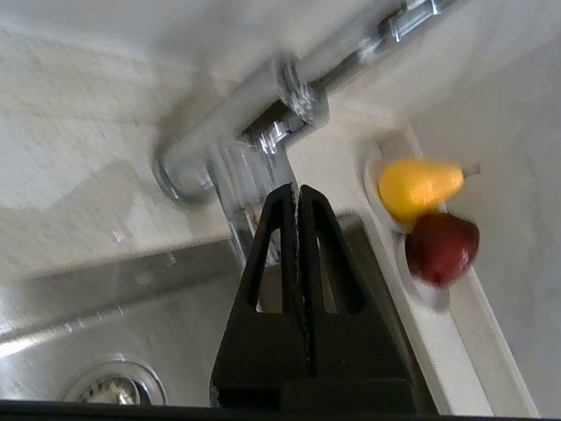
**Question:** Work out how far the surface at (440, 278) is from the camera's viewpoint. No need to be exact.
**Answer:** 0.44 m

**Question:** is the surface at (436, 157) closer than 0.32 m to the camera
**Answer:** No

